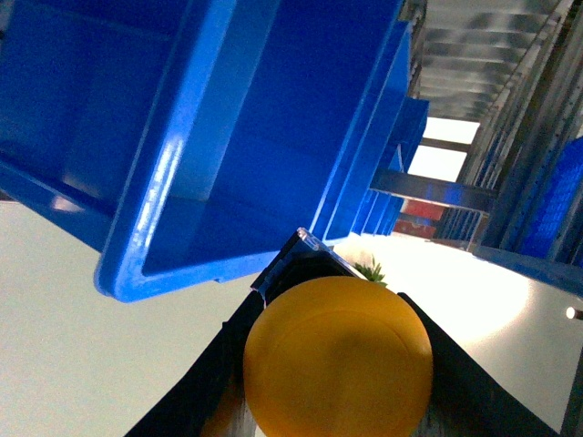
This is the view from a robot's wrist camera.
what is distance of point (228, 391) to the camera
Use centimeters. Answer: 6.3
what is distance of point (158, 177) to the camera
Use centimeters. Answer: 18.8
what is distance of point (70, 202) to the camera
Use centimeters. Answer: 22.7
what is distance of point (458, 384) to the camera
Use centimeters. Answer: 6.4
